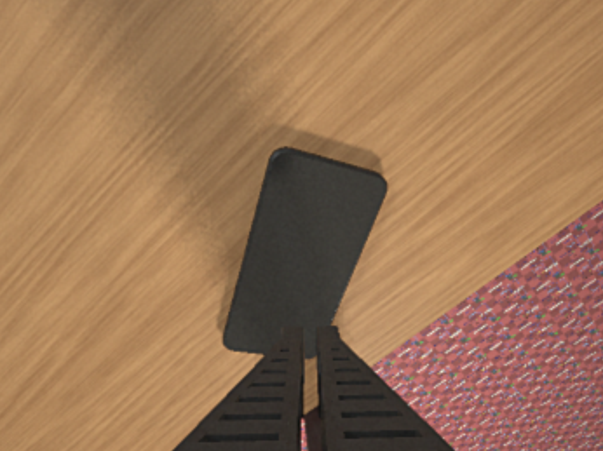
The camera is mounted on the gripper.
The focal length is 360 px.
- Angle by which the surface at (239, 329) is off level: 0 deg
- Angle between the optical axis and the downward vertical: 27 deg
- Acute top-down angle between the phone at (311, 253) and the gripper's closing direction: 72 deg
